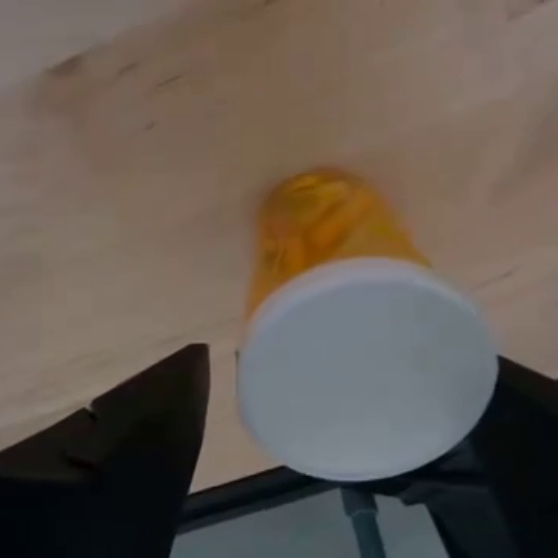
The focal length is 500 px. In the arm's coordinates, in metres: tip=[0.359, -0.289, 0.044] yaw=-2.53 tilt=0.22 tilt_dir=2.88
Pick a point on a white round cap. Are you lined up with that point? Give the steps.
White round cap: pixel (365, 365)
Where the gripper would land: (339, 370)
Offset right in the image ≈ 0.000 m
Offset up in the image ≈ 0.017 m
Image right, in the arm's axes = (cos(yaw), sin(yaw)) = (cos(-2.53), sin(-2.53)) = (-0.819, -0.574)
Image up, in the arm's axes = (-sin(yaw), cos(yaw)) = (0.574, -0.819)
Move = offset right × image right + offset up × image up = 0.000 × (-0.819, -0.574) + 0.017 × (0.574, -0.819) = (0.010, -0.014) m
New position = tip + move = (0.359, -0.289) + (0.010, -0.014) = (0.369, -0.303) m
Length of the move = √(0.010² + (-0.014)²) = 0.017 m
Lined up (within 0.02 m)? 0.017 < 0.02, so yes
